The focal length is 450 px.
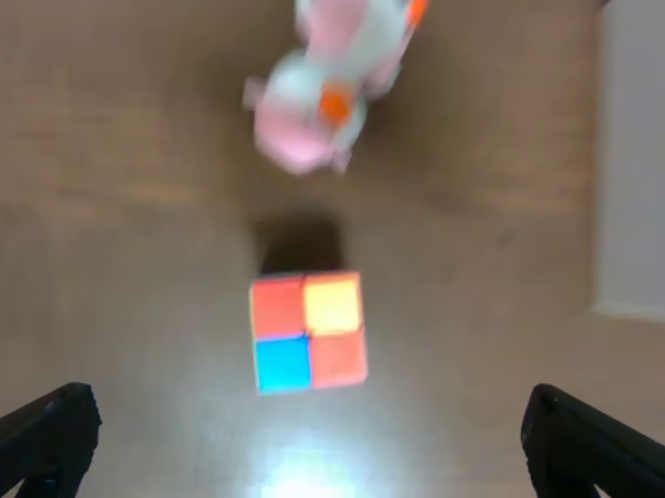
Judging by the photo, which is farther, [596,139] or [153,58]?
[596,139]

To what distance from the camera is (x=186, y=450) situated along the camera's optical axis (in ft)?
0.80

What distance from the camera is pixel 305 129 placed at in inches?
8.31

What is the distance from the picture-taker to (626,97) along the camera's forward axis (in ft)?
0.89

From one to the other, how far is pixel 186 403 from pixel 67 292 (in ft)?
0.30

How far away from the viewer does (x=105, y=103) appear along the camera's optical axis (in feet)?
0.80

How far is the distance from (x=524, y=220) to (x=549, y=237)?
1.7cm

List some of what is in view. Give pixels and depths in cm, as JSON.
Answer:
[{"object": "colour cube", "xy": [309, 332], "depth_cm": 20.3}, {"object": "pink toy", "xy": [320, 104], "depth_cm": 20.8}]

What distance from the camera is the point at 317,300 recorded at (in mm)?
204

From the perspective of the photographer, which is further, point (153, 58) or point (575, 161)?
point (575, 161)

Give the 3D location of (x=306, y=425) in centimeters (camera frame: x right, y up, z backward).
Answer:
(-1.5, -9.9, -25.1)

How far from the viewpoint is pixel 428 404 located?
25.8 cm

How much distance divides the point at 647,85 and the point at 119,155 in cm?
30.6

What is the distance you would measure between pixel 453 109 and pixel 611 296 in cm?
14.1

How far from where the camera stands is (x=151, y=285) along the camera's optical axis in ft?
0.80

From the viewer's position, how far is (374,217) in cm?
25.8

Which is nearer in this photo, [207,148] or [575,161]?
[207,148]

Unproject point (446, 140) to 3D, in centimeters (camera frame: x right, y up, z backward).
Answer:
(6.5, 6.2, -26.3)
